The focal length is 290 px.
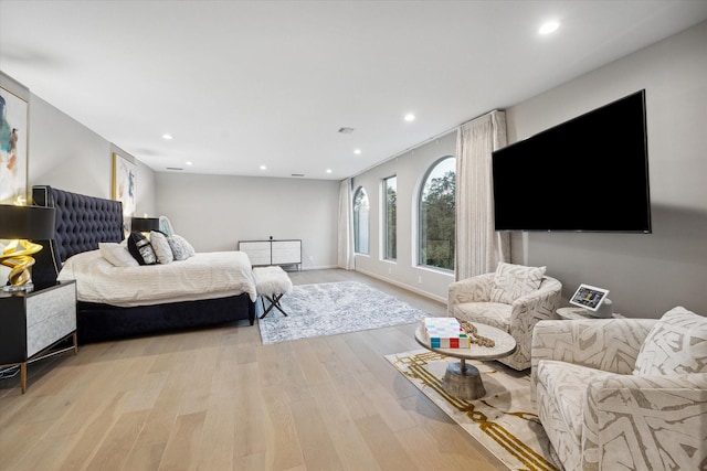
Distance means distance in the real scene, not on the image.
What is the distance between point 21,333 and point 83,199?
6.21 feet

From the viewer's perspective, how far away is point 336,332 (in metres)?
3.18

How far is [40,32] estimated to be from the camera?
1902 mm

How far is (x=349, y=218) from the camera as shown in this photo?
7.53 meters

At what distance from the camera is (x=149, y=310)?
304 centimetres

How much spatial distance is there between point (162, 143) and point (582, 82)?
5356 millimetres

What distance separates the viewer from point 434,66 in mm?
2371

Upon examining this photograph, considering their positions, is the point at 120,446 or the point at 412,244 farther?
the point at 412,244

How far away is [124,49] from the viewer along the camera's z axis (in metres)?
2.09

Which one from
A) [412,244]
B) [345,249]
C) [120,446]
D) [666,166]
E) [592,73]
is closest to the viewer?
[120,446]

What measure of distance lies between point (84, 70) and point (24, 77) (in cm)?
63

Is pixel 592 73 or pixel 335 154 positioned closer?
pixel 592 73

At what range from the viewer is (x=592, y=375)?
4.71 feet

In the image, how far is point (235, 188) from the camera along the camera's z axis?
23.5ft

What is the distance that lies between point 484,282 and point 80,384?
3.56 meters

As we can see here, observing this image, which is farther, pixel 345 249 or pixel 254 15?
pixel 345 249

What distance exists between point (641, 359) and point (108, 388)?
332 cm

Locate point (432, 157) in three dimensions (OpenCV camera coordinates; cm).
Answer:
(125, -124, 451)

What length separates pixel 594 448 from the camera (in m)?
1.07

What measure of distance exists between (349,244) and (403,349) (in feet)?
15.8

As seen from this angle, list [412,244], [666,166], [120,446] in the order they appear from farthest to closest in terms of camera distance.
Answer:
[412,244], [666,166], [120,446]

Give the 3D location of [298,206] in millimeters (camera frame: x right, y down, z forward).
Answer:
(-1473, -774, 7691)

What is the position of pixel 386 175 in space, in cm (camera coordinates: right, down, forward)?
(68, -124, 594)
